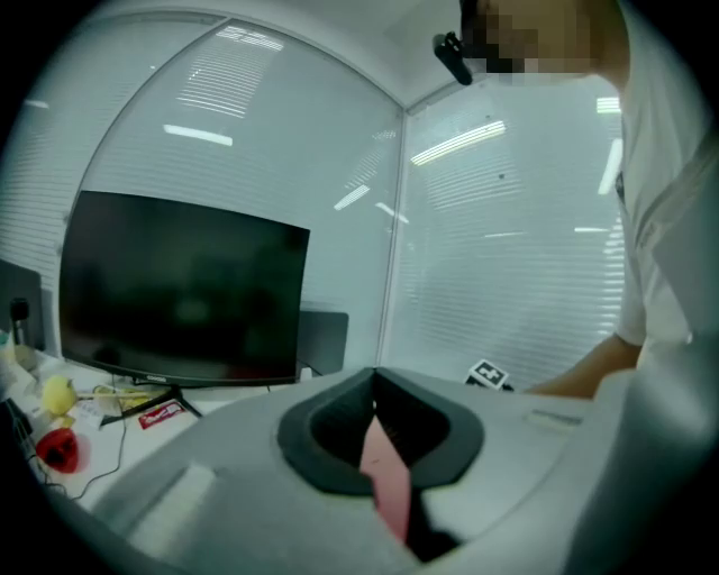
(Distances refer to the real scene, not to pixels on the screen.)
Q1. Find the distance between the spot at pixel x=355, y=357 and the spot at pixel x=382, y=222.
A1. 0.641 m

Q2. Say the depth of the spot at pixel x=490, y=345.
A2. 0.468 m

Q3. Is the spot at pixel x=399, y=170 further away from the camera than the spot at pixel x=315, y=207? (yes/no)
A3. yes

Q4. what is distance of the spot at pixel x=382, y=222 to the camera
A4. 0.775 m

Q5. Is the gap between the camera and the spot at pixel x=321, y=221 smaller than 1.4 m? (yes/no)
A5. yes

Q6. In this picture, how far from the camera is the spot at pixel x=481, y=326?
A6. 0.502 m

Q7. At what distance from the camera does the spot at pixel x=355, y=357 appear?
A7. 0.734 m

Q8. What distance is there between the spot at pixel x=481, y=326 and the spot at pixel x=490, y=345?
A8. 0.070 m

